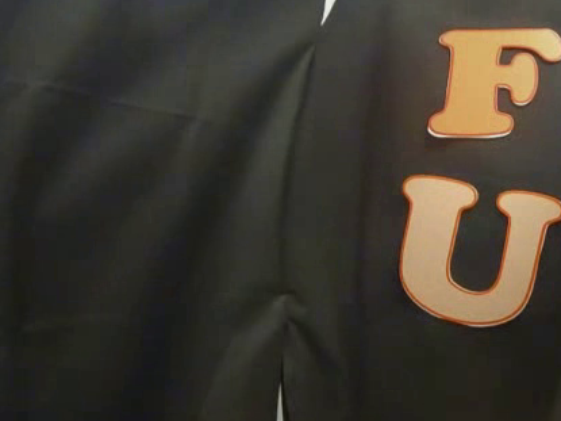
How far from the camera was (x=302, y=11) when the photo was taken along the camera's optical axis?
1020mm

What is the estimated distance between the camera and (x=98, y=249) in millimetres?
680

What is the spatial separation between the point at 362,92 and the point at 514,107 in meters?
0.358

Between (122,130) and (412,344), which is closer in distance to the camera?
(122,130)

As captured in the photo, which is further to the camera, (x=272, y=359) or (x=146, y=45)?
(x=272, y=359)

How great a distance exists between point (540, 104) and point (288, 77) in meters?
0.586

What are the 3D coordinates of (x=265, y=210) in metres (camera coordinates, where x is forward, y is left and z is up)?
(0.968, 0.034, 0.000)

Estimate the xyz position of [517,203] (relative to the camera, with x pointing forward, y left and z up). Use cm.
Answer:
(74.3, -45.2, 2.2)

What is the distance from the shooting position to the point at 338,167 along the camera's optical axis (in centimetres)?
97.4

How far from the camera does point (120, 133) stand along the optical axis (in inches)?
27.84

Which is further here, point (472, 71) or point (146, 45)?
point (472, 71)

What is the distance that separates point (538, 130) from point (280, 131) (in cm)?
56.8

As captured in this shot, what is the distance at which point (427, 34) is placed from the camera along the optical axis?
3.078 feet

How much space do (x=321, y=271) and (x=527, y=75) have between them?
0.669 metres

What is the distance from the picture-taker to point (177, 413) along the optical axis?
0.771 meters

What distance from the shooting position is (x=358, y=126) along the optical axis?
975 mm

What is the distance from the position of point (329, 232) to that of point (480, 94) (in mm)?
478

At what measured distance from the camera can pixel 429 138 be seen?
34.78 inches

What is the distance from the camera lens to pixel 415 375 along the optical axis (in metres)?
0.833

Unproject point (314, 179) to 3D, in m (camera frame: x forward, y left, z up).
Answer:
(0.994, -0.076, 0.080)

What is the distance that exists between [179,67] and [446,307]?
76.3 centimetres
